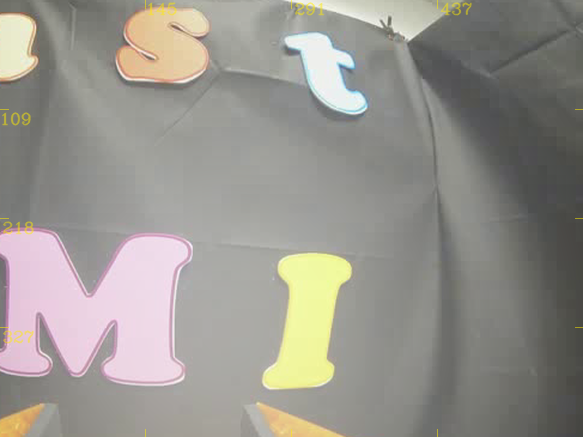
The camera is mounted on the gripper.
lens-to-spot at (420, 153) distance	101.5 cm.
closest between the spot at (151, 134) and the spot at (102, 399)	The spot at (102, 399).
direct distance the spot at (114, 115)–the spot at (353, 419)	90.6 cm.
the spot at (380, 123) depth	97.1 cm.
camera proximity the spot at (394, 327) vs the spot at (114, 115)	The spot at (114, 115).
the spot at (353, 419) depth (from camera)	76.8 cm.
